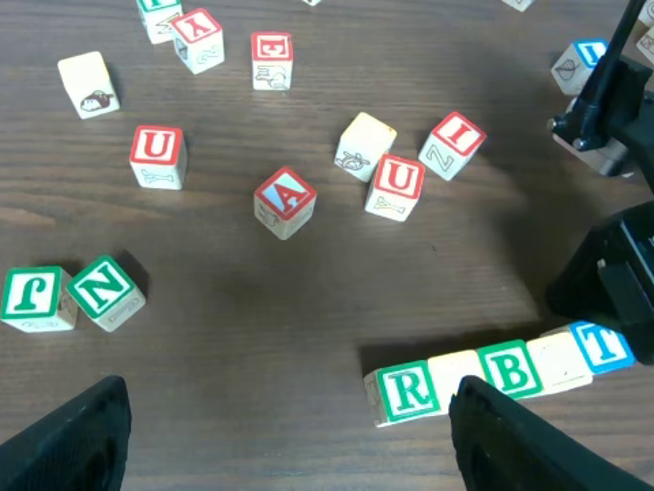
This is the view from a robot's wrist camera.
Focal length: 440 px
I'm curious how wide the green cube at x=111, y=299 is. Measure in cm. 2.9 cm
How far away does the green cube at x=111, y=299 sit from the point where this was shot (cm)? 24.5 cm
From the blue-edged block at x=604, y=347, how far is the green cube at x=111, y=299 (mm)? 282 mm
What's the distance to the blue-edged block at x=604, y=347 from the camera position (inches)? 10.0 in
